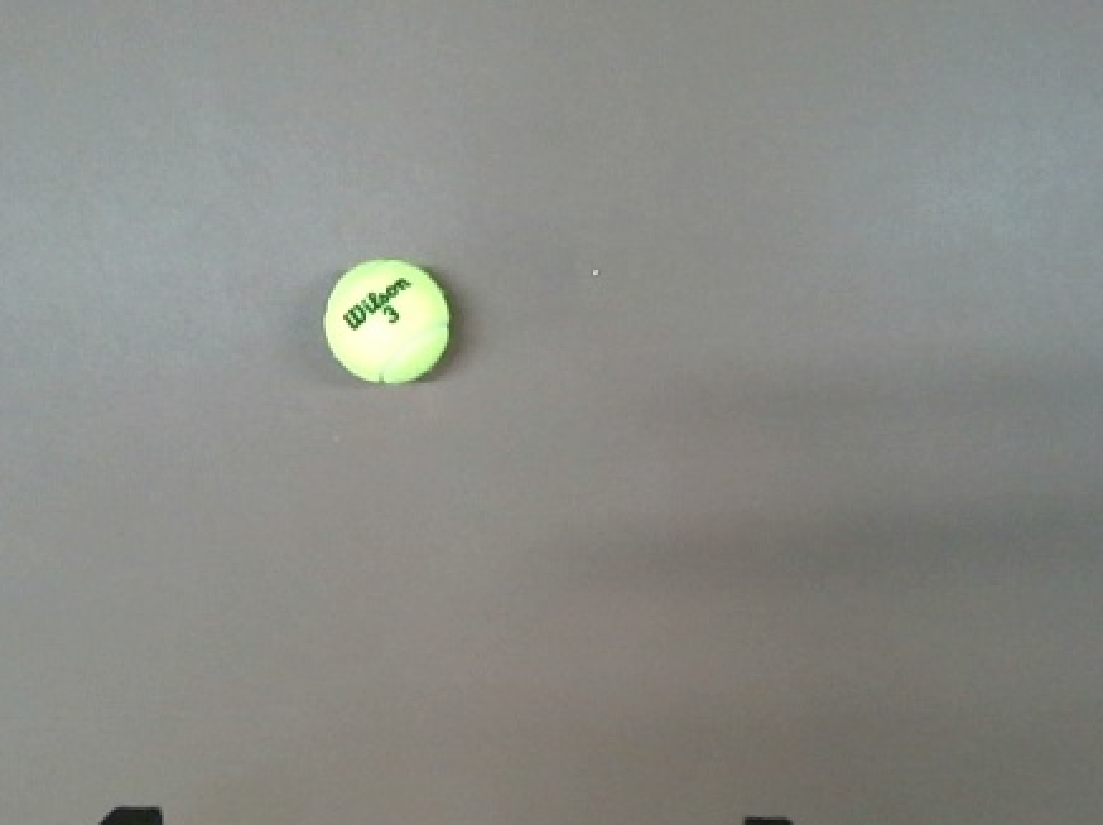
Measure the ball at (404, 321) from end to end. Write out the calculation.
Actual size ≈ 6.7 cm
Edges: (324, 321), (448, 321)
Size in pixels = 448 − 324 = 124 px
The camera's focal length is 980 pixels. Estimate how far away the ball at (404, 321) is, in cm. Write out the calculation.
Distance from the camera = focal length × actual size / size in pixels = 980 × 6.7 / 124 = 53.0 cm
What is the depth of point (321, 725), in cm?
63.2
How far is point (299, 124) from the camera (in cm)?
56.0
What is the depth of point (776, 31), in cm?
55.0
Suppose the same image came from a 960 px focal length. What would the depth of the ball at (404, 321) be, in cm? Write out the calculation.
Distance from the camera = focal length × actual size / size in pixels = 960 × 6.7 / 124 = 51.9 cm
